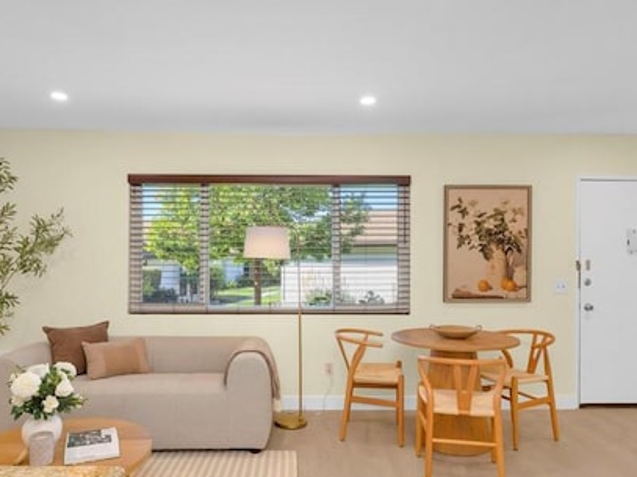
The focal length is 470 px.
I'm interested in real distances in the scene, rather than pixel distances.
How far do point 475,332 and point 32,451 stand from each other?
2841 millimetres

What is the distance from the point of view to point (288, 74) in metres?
3.03

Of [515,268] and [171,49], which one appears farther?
[515,268]

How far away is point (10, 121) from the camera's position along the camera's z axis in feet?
13.1

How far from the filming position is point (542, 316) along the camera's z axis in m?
4.44

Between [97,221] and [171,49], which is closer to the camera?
[171,49]

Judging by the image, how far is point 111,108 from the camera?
12.1 ft

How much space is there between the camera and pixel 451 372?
3.46m

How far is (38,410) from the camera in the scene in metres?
2.33

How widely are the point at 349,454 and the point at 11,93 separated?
3531mm

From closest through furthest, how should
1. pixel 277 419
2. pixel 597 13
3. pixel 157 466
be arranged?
pixel 597 13 < pixel 157 466 < pixel 277 419

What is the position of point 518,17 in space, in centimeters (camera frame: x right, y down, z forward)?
(98, -108, 239)

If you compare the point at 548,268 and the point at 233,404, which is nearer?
the point at 233,404

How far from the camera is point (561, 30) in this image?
2532 mm

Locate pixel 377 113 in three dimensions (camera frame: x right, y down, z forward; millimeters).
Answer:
(473, -998, 3841)

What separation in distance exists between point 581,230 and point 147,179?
4.06 metres

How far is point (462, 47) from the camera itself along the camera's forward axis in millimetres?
2704

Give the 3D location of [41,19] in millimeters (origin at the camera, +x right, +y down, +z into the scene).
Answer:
(-1379, -1085, 2350)

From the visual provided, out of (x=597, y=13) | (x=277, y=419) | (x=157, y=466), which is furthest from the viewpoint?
(x=277, y=419)

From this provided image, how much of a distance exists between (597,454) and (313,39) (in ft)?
11.2

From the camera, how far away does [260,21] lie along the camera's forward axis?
2375mm

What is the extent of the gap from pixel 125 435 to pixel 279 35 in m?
2.43

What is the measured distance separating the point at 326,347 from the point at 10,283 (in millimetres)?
2923
